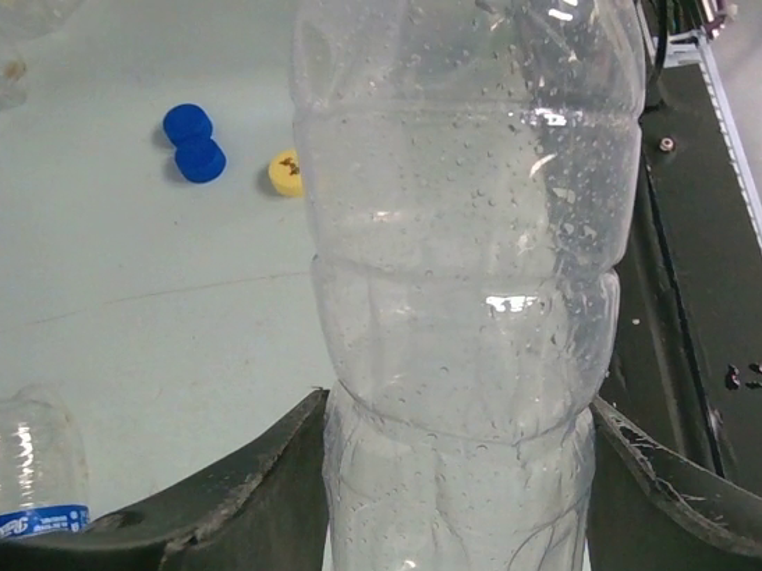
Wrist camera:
**Question:** If a cover slid in from the right edge of the image, would the blue cap @ (198, 153) be hidden before or after the bottle @ (468, 98)?
**Answer:** After

**Question:** If a finger tracing straight across the picture must touch the blue cap @ (198, 153) before the bottle @ (468, 98), does it start from the left or right?
**Answer:** Left

